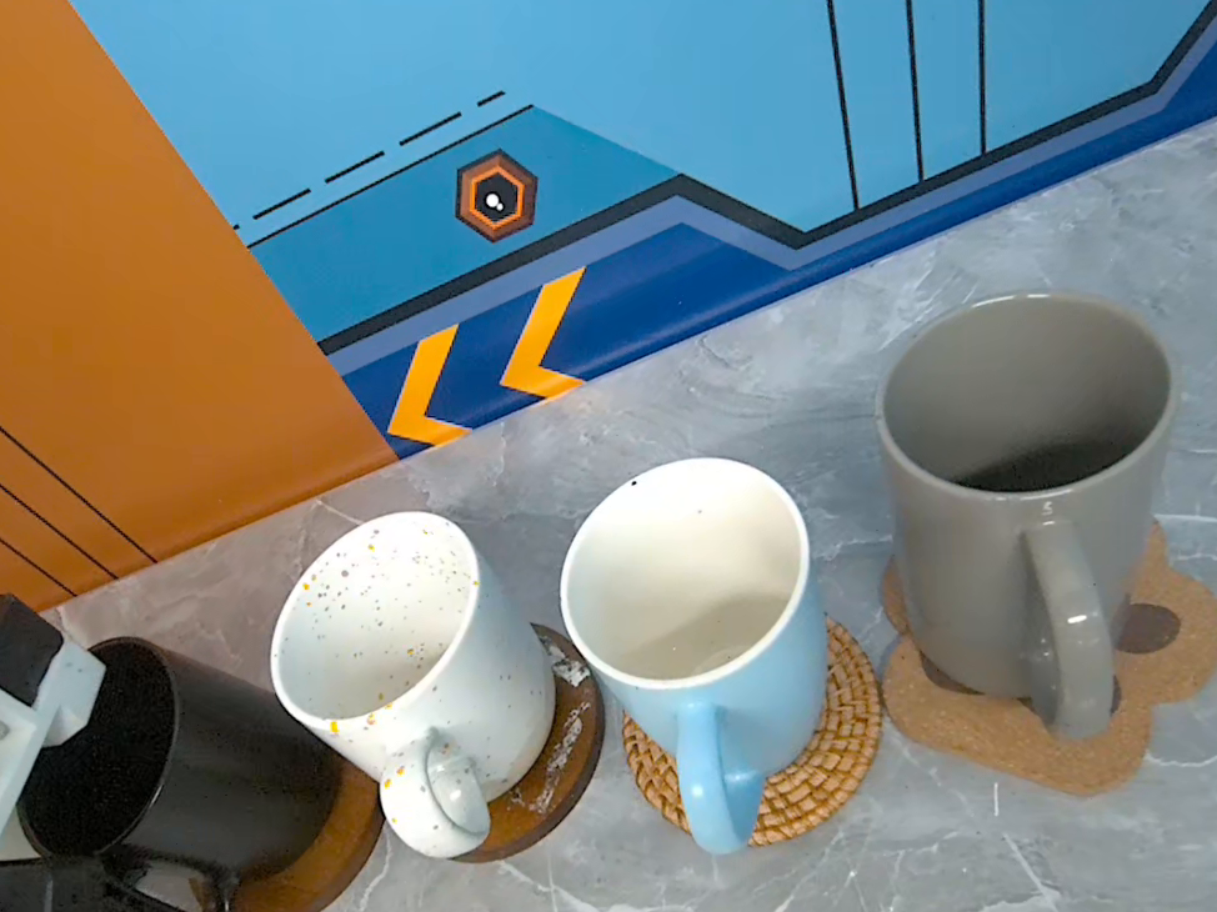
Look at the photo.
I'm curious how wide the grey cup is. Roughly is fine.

8 cm.

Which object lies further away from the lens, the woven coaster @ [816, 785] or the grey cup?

The woven coaster.

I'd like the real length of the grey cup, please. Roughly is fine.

13 cm.

